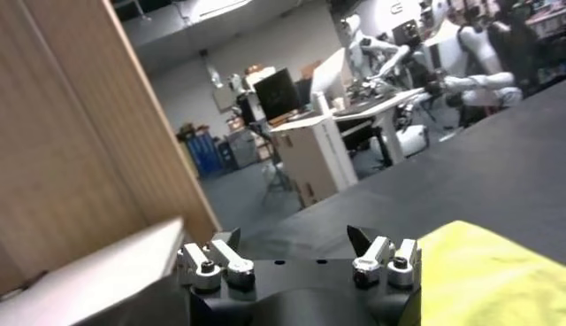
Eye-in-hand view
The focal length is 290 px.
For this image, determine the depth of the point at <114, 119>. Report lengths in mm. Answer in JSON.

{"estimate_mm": 1144}

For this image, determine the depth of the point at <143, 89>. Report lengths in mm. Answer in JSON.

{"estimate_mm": 959}

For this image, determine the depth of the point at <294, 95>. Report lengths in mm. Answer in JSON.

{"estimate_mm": 2223}

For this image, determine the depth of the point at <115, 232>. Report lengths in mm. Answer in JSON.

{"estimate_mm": 1308}

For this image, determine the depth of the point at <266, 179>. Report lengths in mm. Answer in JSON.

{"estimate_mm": 4173}

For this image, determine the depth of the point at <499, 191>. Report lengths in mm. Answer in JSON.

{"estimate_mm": 413}

